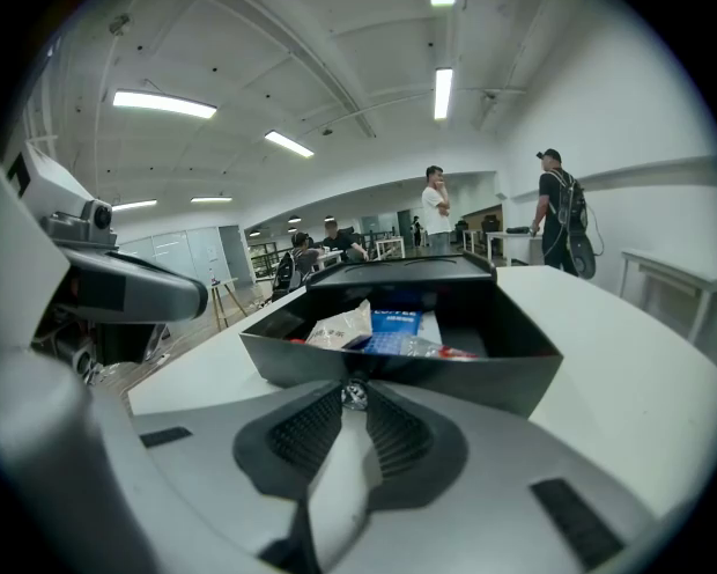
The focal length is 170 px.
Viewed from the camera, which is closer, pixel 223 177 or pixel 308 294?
pixel 308 294

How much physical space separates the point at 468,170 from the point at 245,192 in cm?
637.2

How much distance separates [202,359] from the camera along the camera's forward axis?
219 mm

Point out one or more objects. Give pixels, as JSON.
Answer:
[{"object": "small silver knob", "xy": [353, 396]}]

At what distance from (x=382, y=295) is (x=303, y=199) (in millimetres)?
5092

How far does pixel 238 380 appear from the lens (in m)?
0.183

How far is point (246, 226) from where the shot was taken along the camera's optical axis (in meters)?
5.247

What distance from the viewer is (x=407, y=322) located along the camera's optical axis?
0.164 metres

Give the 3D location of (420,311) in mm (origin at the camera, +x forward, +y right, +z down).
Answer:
(187, 69, 27)

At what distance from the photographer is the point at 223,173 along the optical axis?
363.7 cm

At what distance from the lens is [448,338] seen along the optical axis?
187 mm

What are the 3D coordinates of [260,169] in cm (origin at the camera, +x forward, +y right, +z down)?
(419.8, -284.1, -347.1)

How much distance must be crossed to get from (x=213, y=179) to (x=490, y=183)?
736.6 cm

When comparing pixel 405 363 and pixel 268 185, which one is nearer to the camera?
pixel 405 363

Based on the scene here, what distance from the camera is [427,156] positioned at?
329.0 cm

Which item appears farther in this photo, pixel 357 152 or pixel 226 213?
pixel 226 213

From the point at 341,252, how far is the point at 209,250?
4.712m

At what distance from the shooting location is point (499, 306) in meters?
0.154
